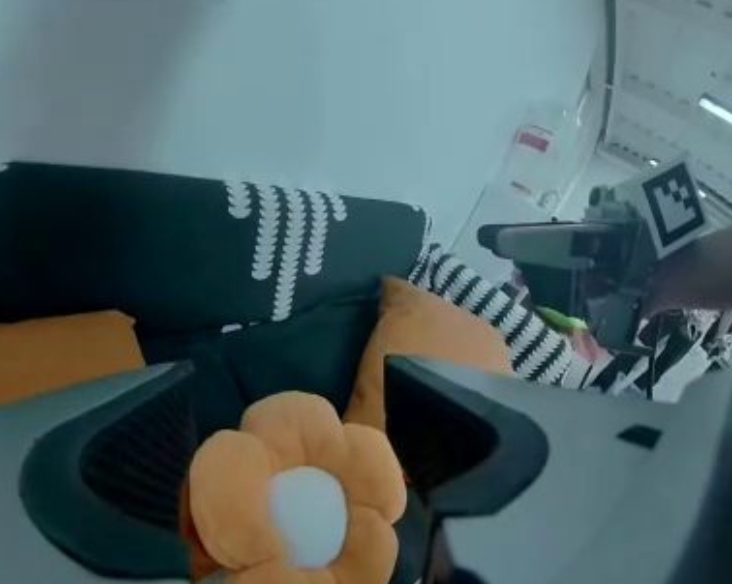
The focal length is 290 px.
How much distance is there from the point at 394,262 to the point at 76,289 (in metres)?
0.776

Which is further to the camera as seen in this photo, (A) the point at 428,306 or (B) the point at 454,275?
(B) the point at 454,275

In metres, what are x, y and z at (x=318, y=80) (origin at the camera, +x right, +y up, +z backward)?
(-0.070, 0.386, -0.441)

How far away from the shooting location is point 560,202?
4.211 feet

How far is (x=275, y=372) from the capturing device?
0.534m

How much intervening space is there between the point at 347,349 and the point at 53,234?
58.8cm

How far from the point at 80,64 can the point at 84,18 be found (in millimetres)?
62

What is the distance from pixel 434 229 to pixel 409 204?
0.305 m

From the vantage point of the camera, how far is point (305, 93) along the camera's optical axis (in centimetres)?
44.1

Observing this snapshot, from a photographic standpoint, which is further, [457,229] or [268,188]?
[457,229]

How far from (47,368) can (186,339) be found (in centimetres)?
26.0

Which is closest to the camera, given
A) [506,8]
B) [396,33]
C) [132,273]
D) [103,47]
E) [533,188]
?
[103,47]

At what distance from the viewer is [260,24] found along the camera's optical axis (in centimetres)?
30.2

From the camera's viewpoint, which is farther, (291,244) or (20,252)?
(291,244)

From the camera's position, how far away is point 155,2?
0.613 ft

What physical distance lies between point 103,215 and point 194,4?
33.1cm

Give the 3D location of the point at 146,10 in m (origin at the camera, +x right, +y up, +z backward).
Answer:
(-0.260, 0.349, -0.186)

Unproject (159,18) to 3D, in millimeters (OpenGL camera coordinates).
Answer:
(-249, 348, -204)

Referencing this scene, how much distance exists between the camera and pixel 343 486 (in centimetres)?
33.5

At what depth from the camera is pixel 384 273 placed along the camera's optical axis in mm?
869

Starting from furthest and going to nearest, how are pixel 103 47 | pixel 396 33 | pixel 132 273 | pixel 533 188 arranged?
pixel 533 188, pixel 396 33, pixel 132 273, pixel 103 47

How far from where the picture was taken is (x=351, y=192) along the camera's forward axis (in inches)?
27.96

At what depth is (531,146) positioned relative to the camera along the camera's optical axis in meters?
1.208
